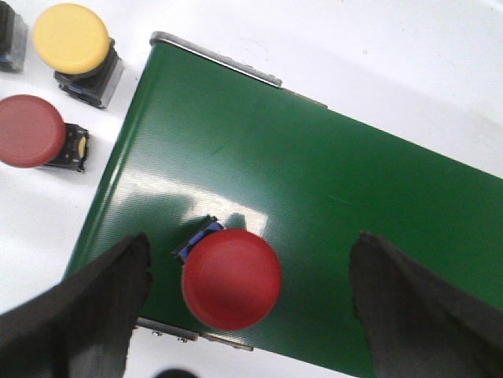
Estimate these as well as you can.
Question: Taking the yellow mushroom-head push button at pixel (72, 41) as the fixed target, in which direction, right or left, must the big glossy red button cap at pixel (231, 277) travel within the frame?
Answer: Left.

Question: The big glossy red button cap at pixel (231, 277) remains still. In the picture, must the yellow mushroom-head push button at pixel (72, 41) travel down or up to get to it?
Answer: Down.

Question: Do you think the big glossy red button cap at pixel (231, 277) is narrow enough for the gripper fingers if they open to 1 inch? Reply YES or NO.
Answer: NO.

